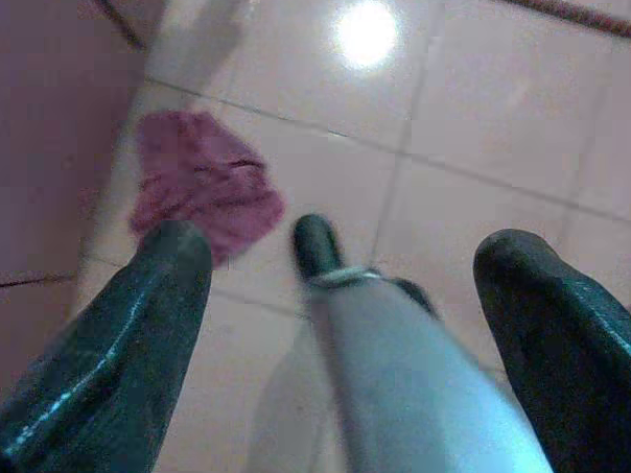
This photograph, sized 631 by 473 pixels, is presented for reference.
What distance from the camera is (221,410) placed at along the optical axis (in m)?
0.680

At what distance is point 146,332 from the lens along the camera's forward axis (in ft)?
0.214

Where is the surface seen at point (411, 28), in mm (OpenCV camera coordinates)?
(153, -335, 676)

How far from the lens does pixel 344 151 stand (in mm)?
676

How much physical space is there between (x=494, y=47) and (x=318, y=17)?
0.950 ft

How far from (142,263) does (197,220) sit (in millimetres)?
601

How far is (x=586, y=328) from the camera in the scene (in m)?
0.064

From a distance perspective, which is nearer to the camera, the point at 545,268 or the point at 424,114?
the point at 545,268

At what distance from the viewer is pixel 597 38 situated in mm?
684

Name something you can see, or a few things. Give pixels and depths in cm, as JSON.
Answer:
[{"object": "dark red rag", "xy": [202, 179], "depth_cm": 65.7}]

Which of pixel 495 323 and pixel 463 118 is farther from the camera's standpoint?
pixel 463 118

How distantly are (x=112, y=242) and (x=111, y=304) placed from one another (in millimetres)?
673

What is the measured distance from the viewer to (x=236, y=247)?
67.3 cm

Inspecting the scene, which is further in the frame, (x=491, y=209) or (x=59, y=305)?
(x=491, y=209)

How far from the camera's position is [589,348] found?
6.2 centimetres

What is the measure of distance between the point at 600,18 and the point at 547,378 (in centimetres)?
83.6

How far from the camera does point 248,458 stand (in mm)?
681

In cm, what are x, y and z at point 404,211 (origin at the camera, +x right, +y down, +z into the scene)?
(14.3, -4.0, 67.8)
